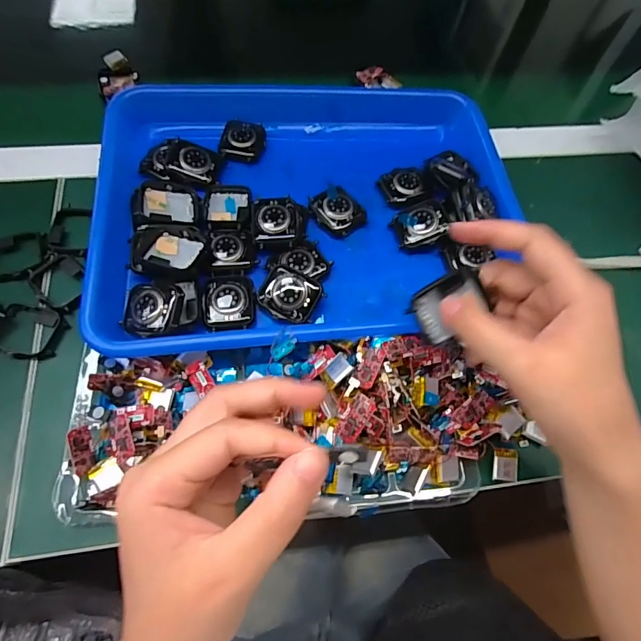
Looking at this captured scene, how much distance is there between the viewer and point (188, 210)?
33.7cm

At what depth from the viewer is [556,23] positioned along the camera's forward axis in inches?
55.61

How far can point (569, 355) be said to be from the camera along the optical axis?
207 millimetres

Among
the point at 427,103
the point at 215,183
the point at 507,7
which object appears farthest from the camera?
the point at 507,7

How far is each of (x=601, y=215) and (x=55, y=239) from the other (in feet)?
1.69

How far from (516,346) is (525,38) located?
1767mm

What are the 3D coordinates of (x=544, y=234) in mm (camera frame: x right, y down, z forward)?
(114, -43, 218)

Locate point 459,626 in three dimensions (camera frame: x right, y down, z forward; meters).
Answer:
(0.098, 0.215, 0.300)

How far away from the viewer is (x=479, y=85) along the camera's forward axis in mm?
1834

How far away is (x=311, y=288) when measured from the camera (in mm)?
308

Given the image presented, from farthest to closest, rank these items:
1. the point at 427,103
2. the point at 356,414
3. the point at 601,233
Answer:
the point at 601,233 > the point at 427,103 > the point at 356,414

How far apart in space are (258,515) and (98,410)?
16.1 centimetres

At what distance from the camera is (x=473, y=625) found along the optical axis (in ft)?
0.98

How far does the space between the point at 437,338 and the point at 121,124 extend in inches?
11.87

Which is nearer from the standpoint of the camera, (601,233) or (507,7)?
(601,233)

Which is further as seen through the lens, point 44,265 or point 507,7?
point 507,7

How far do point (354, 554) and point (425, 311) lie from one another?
30.5 cm

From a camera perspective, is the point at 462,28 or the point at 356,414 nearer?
the point at 356,414

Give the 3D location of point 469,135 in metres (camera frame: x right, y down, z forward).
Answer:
(0.138, -0.171, 0.399)

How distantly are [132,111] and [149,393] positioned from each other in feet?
0.79

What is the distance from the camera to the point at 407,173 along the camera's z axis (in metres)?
0.37

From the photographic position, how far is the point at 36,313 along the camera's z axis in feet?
1.05

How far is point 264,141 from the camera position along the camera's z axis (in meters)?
0.38
